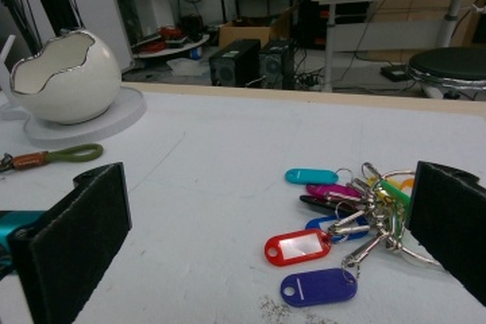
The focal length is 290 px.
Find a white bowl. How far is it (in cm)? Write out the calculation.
Position in the image: (66, 80)
Edge pixels: (29, 109), (110, 51)
Span in the image = sqrt((110 - 29)^2 + (109 - 51)^2) = 100 px
Physical span ≈ 12.2 cm
Distance from the camera = focal length * physical span / span in the image = 290 * 12.2 / 100 = 35.4 cm
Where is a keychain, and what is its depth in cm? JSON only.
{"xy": [81, 153], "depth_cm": 35.2}
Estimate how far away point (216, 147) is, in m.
0.332
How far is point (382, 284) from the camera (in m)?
0.183
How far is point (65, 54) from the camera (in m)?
0.416
